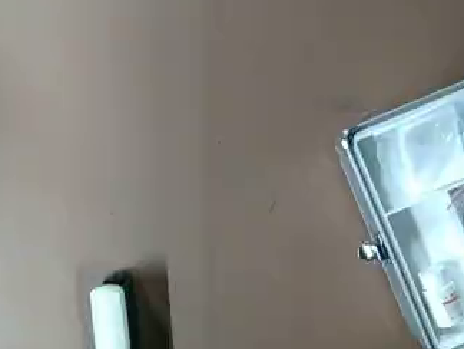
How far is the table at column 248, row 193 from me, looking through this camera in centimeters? 66.9 centimetres
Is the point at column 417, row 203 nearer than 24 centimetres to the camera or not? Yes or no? no
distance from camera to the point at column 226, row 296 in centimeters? 66.8 centimetres
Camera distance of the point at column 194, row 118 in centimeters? 67.9 centimetres
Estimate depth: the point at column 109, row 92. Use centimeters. 69.2 centimetres
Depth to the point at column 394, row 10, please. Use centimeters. 65.6 centimetres
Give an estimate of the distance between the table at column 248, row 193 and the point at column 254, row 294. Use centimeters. 12.2 centimetres
